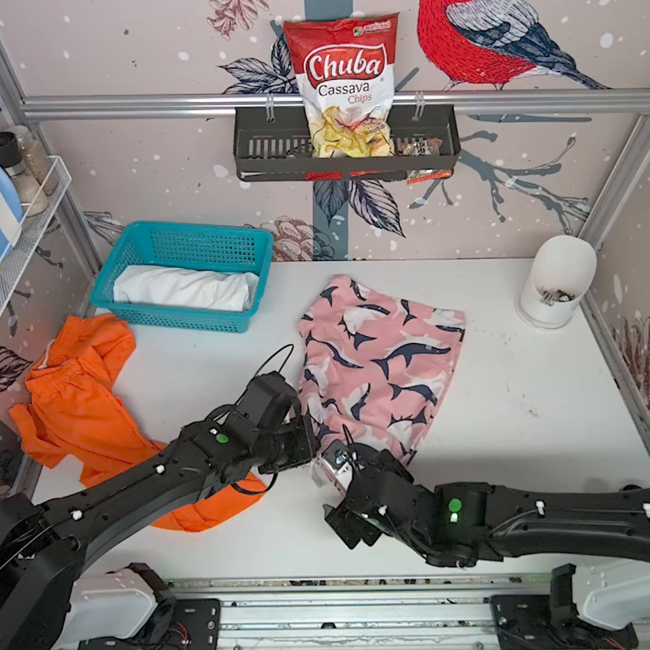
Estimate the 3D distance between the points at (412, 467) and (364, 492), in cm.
34.8
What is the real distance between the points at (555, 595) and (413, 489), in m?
0.275
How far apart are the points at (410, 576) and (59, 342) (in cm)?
84.8
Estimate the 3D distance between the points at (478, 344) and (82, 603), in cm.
85.9
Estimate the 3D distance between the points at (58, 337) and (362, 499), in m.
0.810
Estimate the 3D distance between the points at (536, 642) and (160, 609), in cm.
53.5
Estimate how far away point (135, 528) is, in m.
0.507
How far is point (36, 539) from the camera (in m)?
0.433
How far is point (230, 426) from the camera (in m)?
0.661
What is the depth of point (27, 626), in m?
0.402
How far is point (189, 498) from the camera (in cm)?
56.6
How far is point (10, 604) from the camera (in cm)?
41.2
